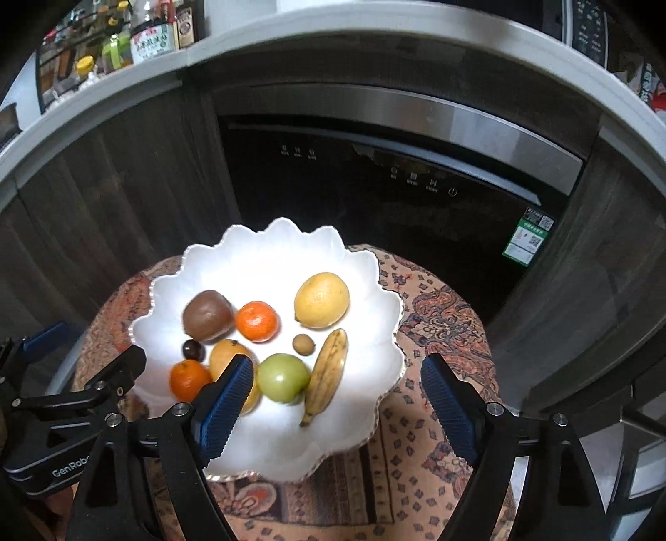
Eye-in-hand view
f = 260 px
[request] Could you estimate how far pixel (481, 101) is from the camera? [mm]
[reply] Close to 189 millimetres.
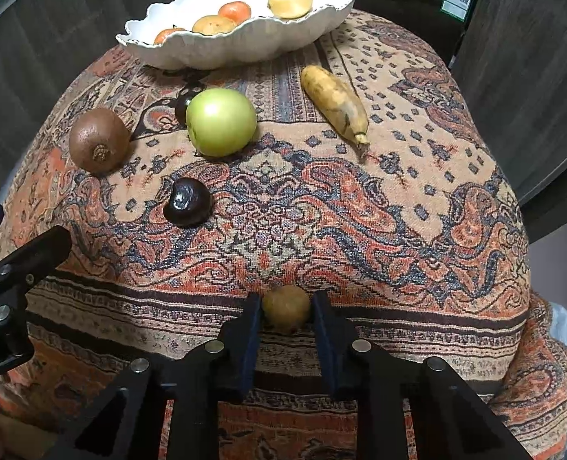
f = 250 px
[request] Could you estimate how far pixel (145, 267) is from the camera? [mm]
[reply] Close to 138 millimetres.
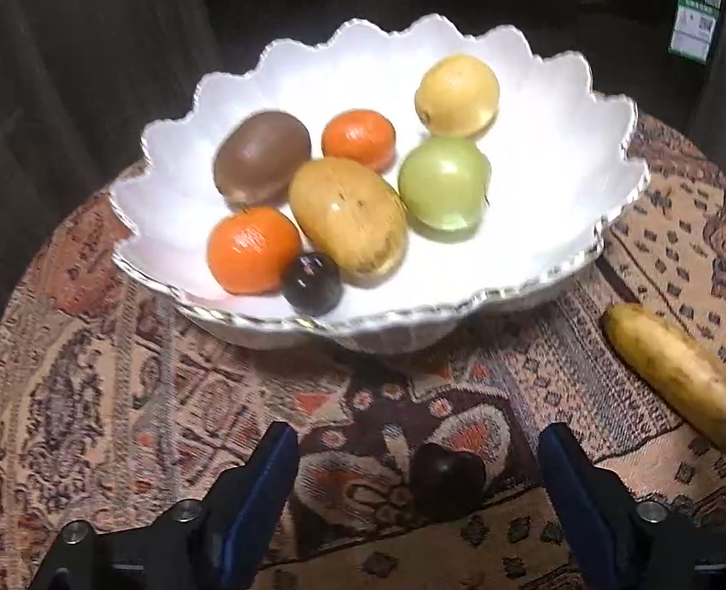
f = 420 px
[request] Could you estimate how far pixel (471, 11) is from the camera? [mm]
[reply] Close to 347 millimetres.
